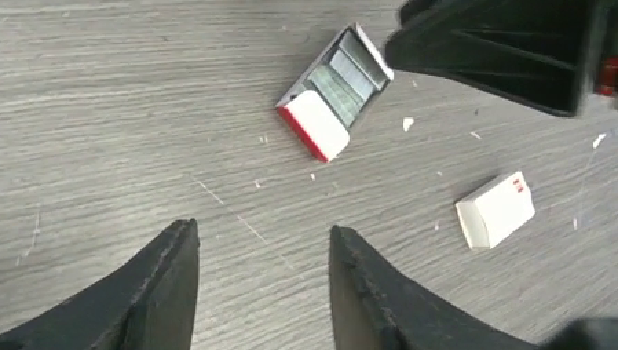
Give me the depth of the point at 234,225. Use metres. 0.268
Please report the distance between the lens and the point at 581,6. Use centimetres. 20.3
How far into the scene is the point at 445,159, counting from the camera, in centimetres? 37.2
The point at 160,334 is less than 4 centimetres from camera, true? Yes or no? no
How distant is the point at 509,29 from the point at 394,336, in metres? 0.175
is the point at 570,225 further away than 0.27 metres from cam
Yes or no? yes
